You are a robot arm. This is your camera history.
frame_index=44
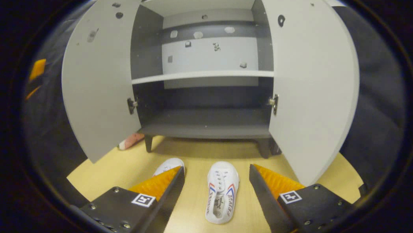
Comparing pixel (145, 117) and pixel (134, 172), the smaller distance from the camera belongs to pixel (134, 172).
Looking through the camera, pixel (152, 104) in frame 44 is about 53.1 cm away.
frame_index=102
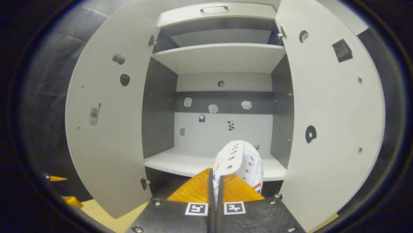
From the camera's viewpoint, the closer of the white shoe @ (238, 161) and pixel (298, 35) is the white shoe @ (238, 161).
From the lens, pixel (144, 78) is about 37.8 cm away.
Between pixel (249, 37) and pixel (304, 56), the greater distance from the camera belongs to pixel (249, 37).
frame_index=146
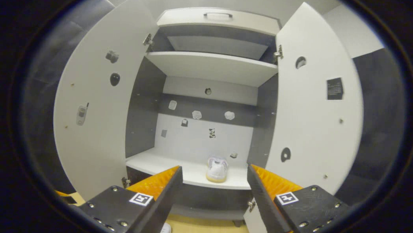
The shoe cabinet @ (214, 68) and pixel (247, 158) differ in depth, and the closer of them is the shoe cabinet @ (214, 68).
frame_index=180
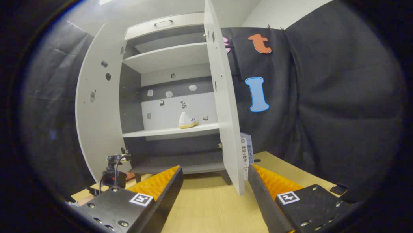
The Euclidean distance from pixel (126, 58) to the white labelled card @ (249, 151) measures 86.7 cm.
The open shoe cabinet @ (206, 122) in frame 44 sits 45.8 cm from the camera.
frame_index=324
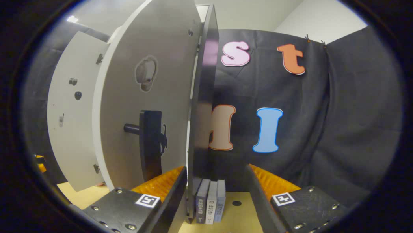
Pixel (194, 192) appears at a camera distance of 35.0 cm.
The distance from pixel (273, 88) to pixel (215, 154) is 56.5 cm.
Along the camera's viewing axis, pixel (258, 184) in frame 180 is 9.9 cm out.
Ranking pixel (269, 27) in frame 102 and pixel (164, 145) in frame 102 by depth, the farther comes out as pixel (164, 145) in frame 102.
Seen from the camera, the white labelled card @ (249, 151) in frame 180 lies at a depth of 57.1 cm.
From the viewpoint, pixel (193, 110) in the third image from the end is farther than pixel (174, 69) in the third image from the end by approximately 9.3 cm.
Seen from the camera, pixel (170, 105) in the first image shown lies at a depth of 66.1 cm.
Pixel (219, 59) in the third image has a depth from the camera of 38.9 cm.
